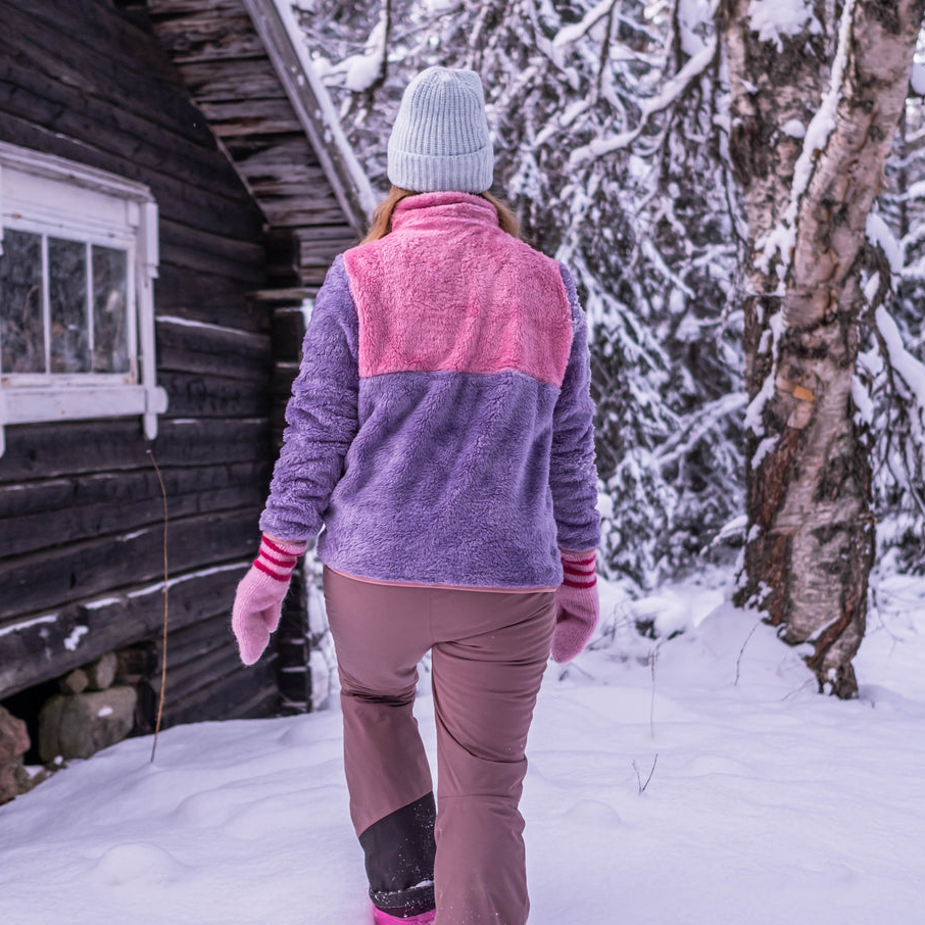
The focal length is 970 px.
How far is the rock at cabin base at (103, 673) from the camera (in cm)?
472.7
